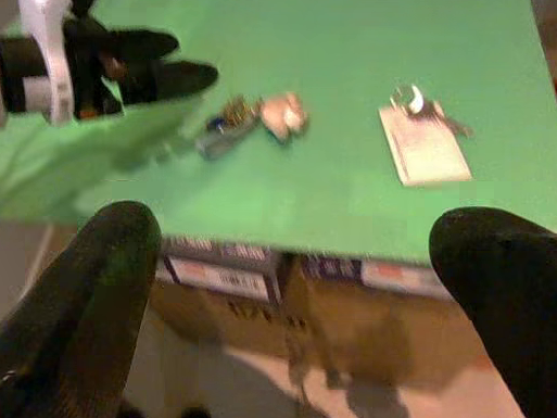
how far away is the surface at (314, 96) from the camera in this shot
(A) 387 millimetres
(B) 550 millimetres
(A) 387 millimetres
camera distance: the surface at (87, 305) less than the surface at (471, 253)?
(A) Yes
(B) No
(A) Yes
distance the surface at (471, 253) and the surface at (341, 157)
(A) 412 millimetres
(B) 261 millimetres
(B) 261 millimetres
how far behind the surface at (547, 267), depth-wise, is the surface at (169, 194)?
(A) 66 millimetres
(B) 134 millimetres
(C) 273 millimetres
(C) 273 millimetres
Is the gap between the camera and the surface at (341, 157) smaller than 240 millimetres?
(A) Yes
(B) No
(B) No
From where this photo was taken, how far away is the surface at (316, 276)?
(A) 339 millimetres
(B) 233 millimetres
(A) 339 millimetres
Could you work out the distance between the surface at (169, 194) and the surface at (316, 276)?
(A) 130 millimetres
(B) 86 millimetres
(A) 130 millimetres
